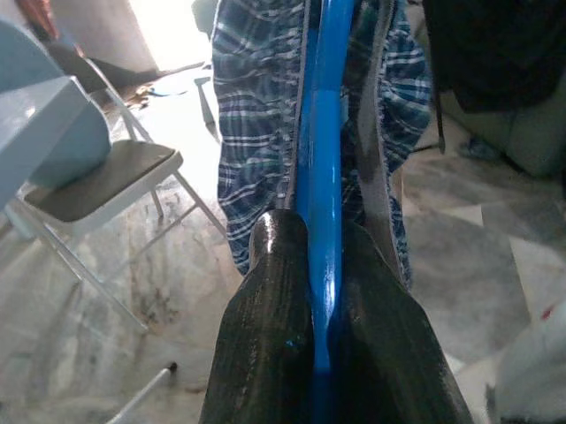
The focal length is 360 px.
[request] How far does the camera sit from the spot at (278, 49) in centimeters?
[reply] 14.3 centimetres.
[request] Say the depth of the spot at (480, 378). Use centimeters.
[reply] 78.0 centimetres.
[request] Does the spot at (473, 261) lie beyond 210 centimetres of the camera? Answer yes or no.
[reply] No.
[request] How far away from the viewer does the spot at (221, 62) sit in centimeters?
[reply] 16.2 centimetres.
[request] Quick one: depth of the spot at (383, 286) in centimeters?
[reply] 6.6 centimetres.
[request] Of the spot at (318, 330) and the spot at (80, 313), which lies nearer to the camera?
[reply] The spot at (318, 330).
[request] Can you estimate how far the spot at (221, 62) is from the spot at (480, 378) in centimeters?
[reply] 88.4 centimetres.
